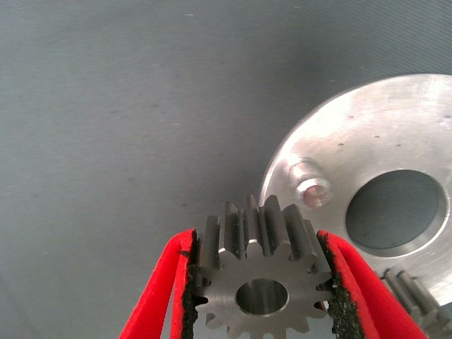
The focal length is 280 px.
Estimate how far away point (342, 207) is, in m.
0.151
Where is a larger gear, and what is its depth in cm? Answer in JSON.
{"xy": [264, 271], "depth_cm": 7.5}
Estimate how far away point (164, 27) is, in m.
0.130
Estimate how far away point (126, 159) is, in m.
0.153
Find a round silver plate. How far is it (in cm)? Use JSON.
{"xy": [390, 125], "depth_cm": 13.5}
